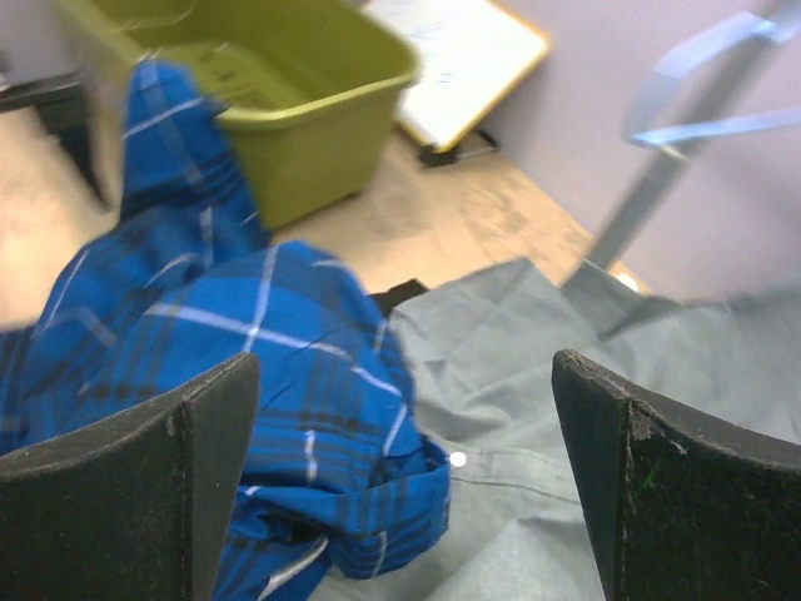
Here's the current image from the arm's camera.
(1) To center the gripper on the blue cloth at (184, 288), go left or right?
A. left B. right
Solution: A.
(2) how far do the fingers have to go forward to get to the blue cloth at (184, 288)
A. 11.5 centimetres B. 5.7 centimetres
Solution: A.
